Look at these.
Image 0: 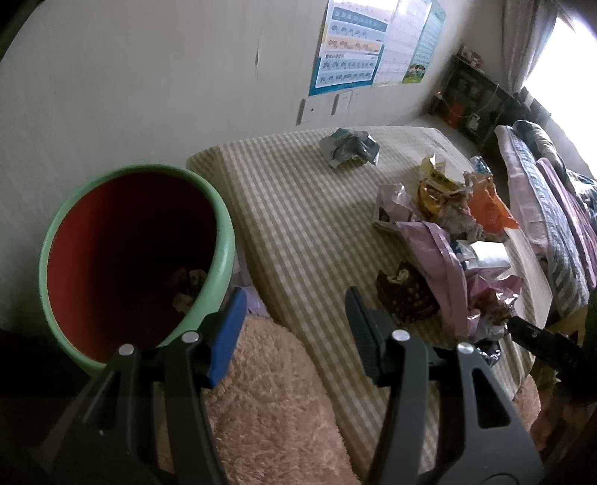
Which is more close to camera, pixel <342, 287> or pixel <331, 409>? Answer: pixel <331, 409>
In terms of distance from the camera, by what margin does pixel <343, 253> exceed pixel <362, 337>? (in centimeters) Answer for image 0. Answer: 15.2
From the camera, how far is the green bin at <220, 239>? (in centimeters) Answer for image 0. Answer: 18.3
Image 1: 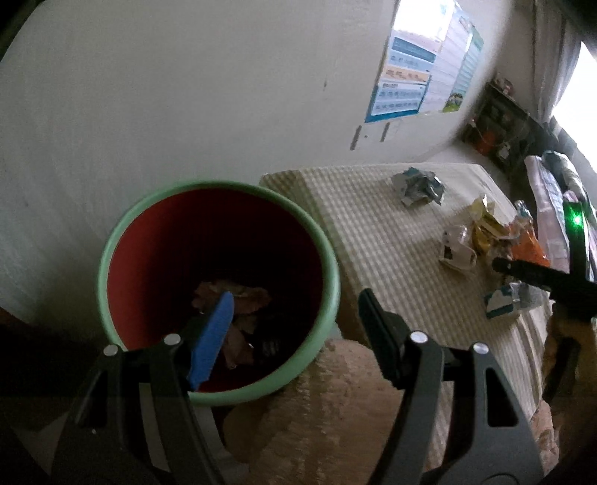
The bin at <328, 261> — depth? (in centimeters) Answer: 20.6
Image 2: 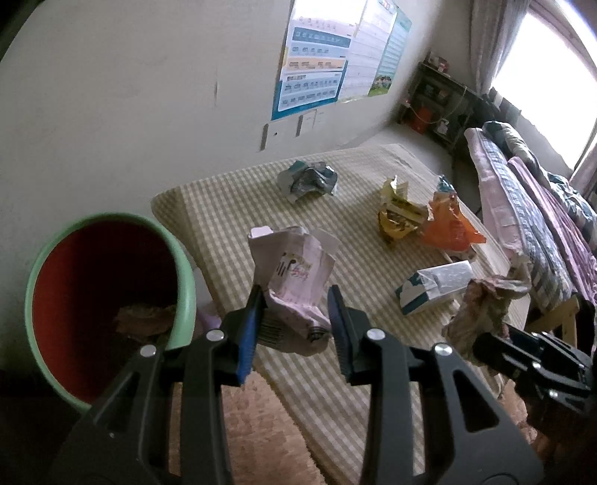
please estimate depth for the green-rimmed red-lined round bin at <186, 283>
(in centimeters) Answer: 18.9
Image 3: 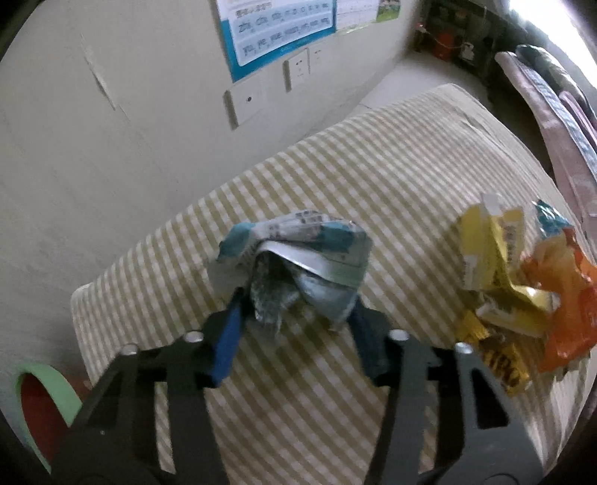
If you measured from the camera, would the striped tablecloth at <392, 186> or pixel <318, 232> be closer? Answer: pixel <318, 232>
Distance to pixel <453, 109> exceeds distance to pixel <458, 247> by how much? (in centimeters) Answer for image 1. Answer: 79.8
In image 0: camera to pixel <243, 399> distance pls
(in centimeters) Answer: 11.2
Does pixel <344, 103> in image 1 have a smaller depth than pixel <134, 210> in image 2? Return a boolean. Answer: False
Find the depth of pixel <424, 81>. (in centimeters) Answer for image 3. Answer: 103.7
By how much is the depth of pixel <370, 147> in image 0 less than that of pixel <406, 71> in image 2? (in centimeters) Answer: 100.5
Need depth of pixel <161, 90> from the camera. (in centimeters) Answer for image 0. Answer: 27.5
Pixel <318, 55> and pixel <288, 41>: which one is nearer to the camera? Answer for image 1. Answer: pixel <288, 41>
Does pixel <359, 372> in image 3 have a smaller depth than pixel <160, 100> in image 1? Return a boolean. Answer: True
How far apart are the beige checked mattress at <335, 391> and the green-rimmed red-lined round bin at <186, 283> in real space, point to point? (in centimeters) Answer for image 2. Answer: 17.3
